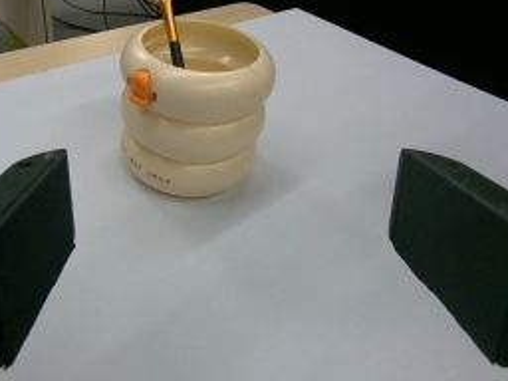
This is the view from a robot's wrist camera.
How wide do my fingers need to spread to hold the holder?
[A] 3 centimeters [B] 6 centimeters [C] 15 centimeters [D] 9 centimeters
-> D
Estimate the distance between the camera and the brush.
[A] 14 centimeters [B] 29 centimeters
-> B
